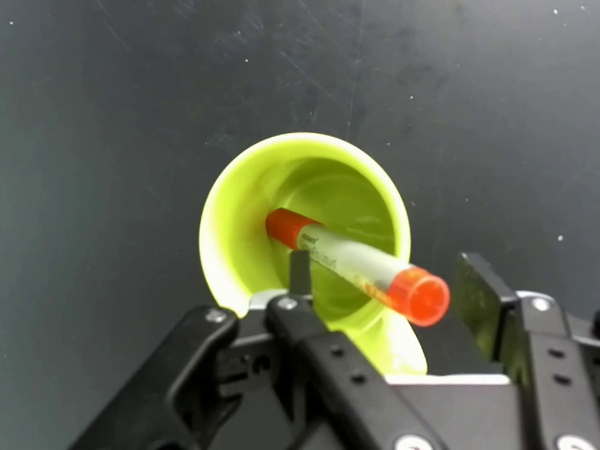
In the real scene, the spot at pixel x=261, y=57 and the spot at pixel x=9, y=213 are separated by 215 millimeters, point to point.
In the real scene, the spot at pixel x=293, y=56 and the spot at pixel x=84, y=359 are separated by 247 millimeters, point to point.
In the real scene, the spot at pixel x=207, y=427 and the spot at pixel x=166, y=104 are separated by 243 millimeters, point to point.
Comparing the spot at pixel x=293, y=56 with the spot at pixel x=50, y=410, the nearer to the camera is the spot at pixel x=293, y=56.
The extra depth of the spot at pixel x=84, y=359 over the spot at pixel x=207, y=427 is 215 millimeters.
Relative to the camera, the spot at pixel x=261, y=57 sits at a depth of 286 millimeters.
The scene depth at the spot at pixel x=166, y=104 is 302 millimeters.
